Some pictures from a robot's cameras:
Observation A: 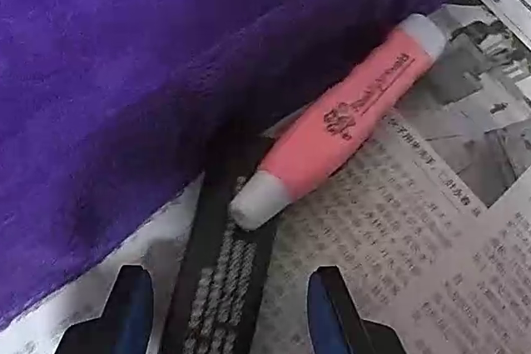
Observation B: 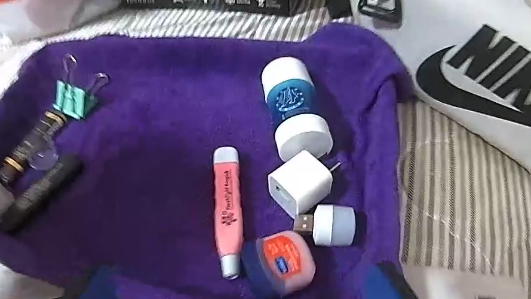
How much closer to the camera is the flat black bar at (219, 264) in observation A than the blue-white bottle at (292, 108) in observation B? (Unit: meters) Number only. 0.114
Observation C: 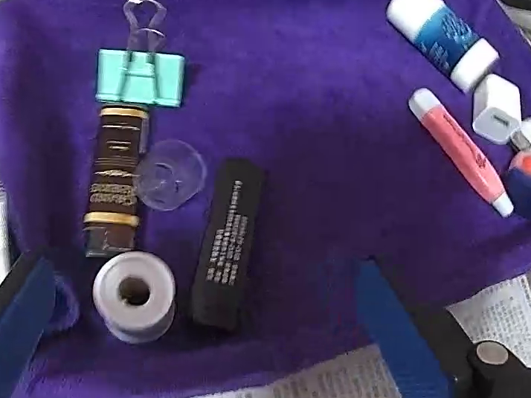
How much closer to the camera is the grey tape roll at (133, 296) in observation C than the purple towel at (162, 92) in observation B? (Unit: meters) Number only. 0.146
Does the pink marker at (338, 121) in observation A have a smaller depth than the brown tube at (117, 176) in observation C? yep
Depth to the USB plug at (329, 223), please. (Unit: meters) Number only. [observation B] 0.198
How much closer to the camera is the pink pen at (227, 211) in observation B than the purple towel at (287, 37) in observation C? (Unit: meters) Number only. 0.054
